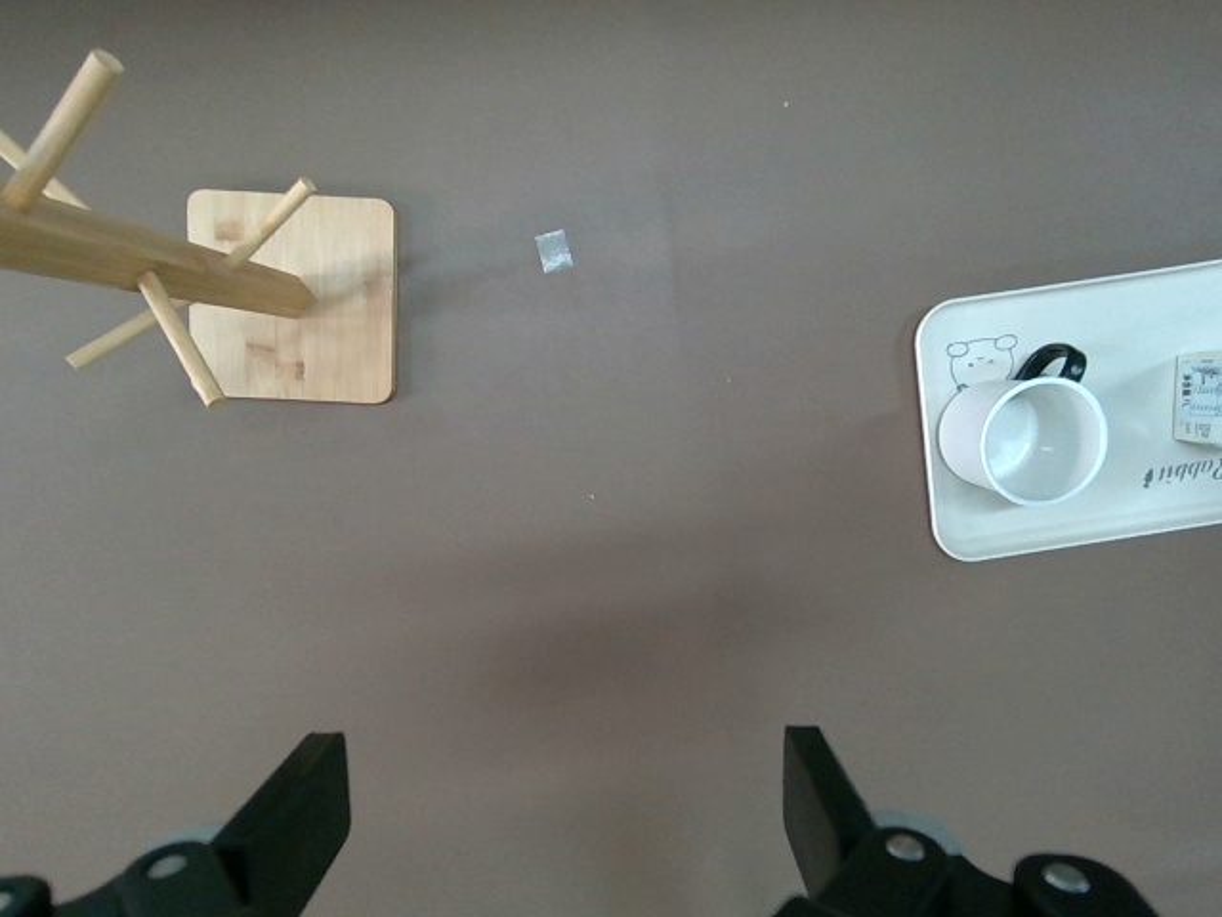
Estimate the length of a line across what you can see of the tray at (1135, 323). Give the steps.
Physical span ~ 21.9 cm
Edges: (1060, 285), (1098, 540)
Apparent span = sqrt((1098 - 1060)**2 + (540 - 285)**2) = 258 px
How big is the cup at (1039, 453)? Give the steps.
Physical span ~ 10.1 cm
Edges: (999, 381), (1065, 500)
Apparent span = sqrt((1065 - 999)**2 + (500 - 381)**2) = 136 px
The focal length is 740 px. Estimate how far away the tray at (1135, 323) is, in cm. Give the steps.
Depth = focal length * physical span / apparent span = 740 * 21.9 / 258 = 62.8 cm
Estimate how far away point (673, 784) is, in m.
0.649
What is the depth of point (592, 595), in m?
0.626
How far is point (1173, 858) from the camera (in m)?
0.669
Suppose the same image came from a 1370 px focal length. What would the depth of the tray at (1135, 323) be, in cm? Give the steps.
Depth = focal length * physical span / apparent span = 1370 * 21.9 / 258 = 116.3 cm
